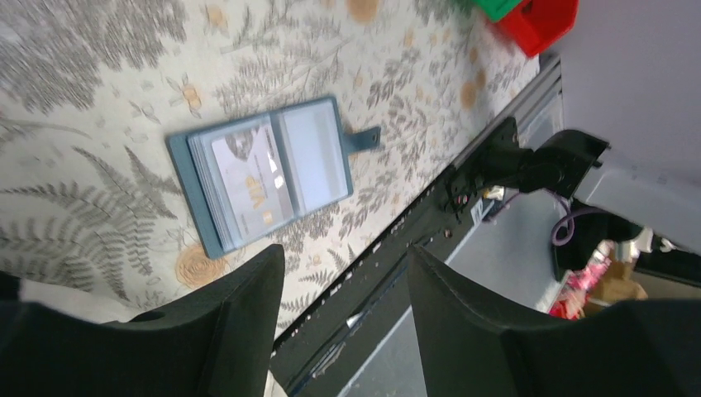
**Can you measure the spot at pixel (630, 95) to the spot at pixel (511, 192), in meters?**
0.281 m

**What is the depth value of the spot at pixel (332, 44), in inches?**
13.2 in

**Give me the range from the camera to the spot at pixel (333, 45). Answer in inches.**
13.2 in

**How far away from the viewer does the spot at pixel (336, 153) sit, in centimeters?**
34.5 cm

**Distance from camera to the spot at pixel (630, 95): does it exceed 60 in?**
No

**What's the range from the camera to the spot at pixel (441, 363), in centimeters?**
9.4 cm

